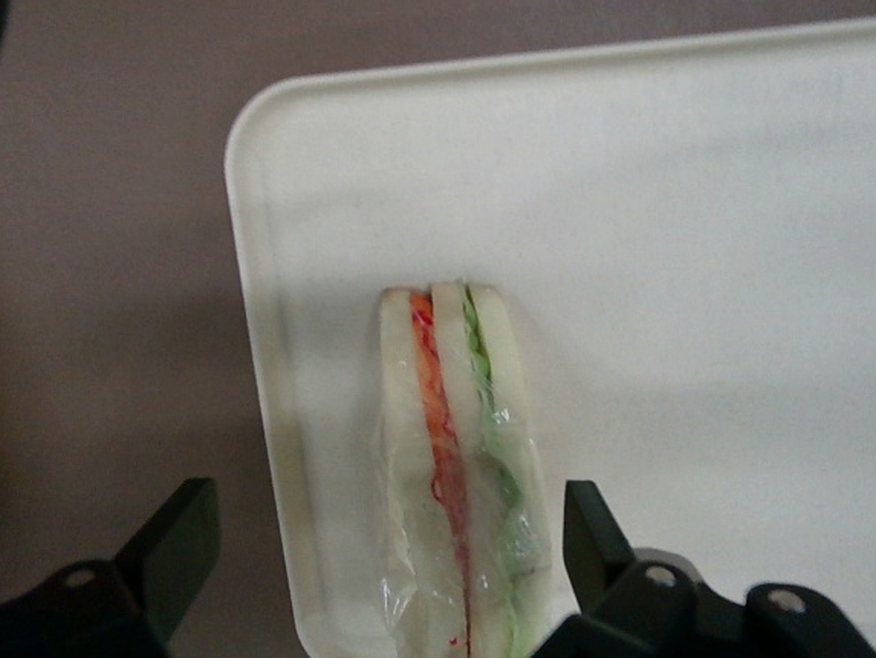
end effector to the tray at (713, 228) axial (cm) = 7.7
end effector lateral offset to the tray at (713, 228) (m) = 0.119 to the right
